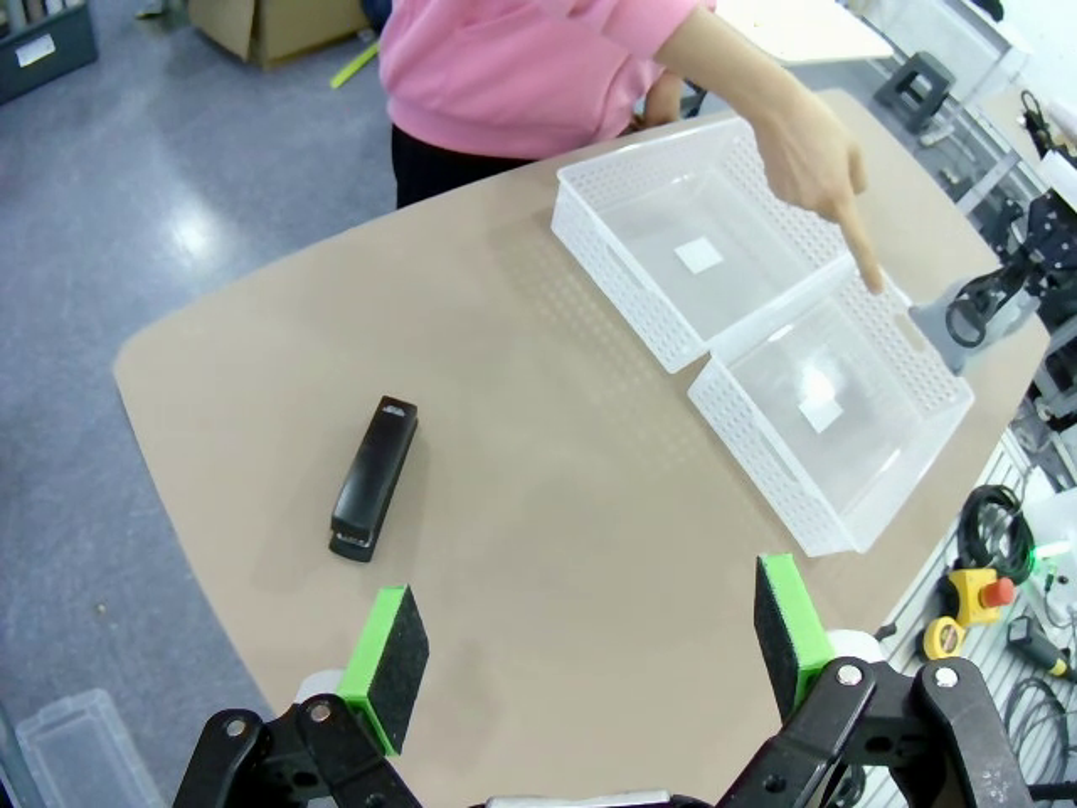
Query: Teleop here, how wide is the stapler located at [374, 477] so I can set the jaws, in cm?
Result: 3.4
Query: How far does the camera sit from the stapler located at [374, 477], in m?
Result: 0.402
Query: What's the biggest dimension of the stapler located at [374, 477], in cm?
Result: 11.9
